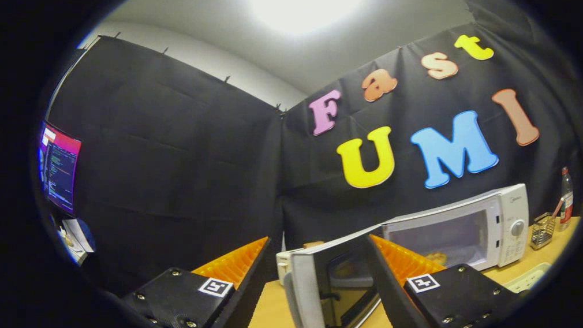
The surface at (361, 81) is further than the surface at (449, 199) by how much in m? Leave out the unit.

0.523

What's the depth to the surface at (385, 106) in m? Leave out the unit.

0.881

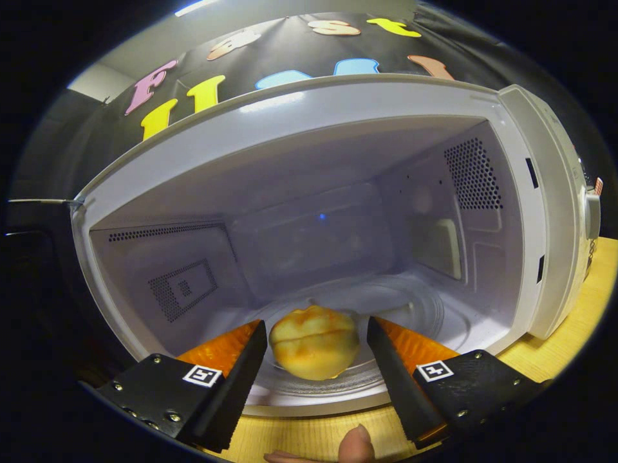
The surface at (162, 114) is further than the surface at (394, 364) by how much in m? Leave out the unit.

0.353

What's the depth to the surface at (474, 294) in m? Leave out the unit.

0.133

